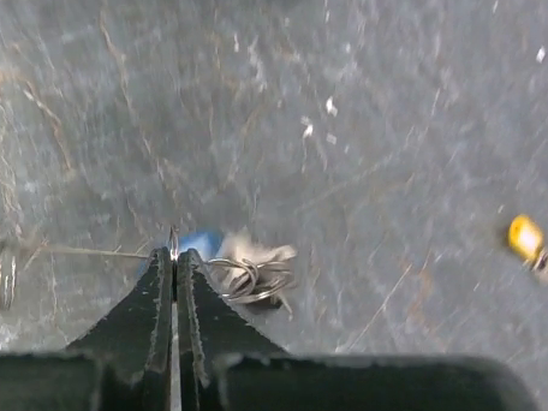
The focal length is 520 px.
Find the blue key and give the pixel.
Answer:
(200, 239)

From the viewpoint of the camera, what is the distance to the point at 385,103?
0.383 meters

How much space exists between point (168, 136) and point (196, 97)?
31 millimetres

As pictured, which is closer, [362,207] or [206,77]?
[206,77]

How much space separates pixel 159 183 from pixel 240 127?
65mm

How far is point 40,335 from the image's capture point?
265 mm

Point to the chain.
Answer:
(71, 251)

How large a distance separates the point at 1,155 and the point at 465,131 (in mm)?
324

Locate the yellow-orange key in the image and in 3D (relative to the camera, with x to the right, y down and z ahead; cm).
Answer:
(524, 236), at (17.5, 2.2, 40.6)

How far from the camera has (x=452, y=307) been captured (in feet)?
1.272

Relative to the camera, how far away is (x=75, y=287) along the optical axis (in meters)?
0.275

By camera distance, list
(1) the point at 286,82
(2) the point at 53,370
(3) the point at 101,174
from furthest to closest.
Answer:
(1) the point at 286,82 → (3) the point at 101,174 → (2) the point at 53,370

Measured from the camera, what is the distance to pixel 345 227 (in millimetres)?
357

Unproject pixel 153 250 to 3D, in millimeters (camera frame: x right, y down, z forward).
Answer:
(-70, 26, 295)

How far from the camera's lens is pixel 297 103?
1.153 ft

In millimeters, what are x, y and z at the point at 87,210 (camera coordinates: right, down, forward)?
(-106, 3, 283)

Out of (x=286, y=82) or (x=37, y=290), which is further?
(x=286, y=82)

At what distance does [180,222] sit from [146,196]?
26mm

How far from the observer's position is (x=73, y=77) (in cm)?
28.7

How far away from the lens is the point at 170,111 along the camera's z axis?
311mm
